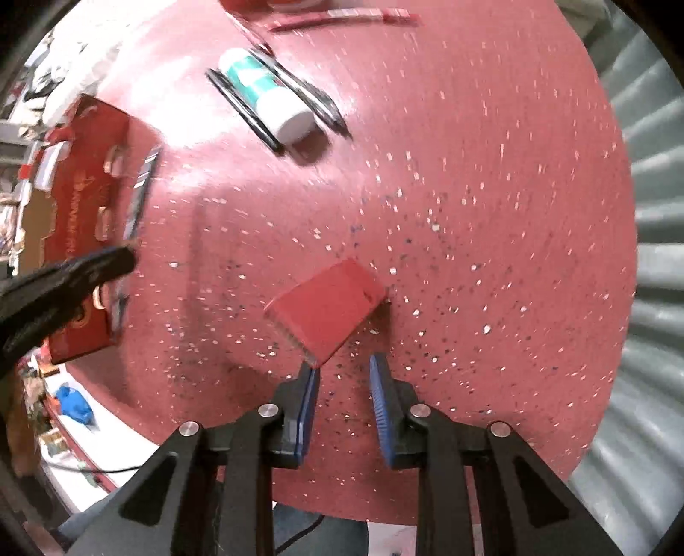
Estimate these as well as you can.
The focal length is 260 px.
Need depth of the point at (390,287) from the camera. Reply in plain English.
17.3 centimetres, roughly.
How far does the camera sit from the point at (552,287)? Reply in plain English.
15.2 centimetres, roughly.
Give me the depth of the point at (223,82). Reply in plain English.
Maybe 17.5 centimetres.
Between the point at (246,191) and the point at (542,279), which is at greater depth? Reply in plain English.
The point at (246,191), it's more distant.
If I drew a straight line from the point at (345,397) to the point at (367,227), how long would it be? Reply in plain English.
I get 12.3 centimetres.
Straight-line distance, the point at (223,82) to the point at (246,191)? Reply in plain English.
That's roughly 13.2 centimetres.
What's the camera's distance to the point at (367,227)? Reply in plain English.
Close to 17.1 centimetres.
